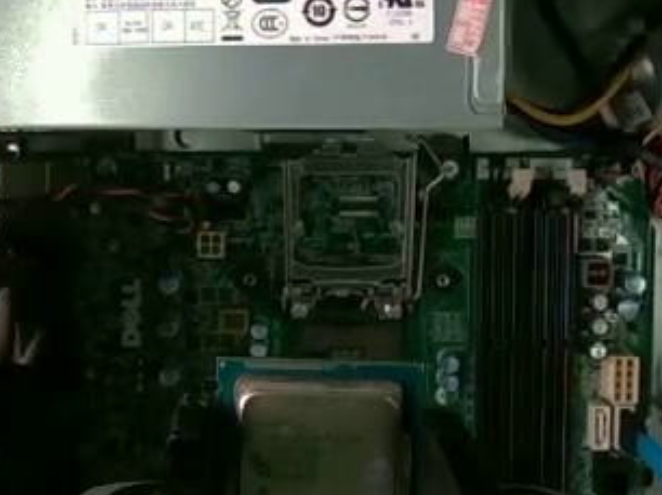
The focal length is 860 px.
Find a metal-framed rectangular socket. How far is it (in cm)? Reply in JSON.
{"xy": [351, 217], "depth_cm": 33.1}
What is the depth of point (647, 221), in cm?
33.1
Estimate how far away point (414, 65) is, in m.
0.188
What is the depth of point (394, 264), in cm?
33.0
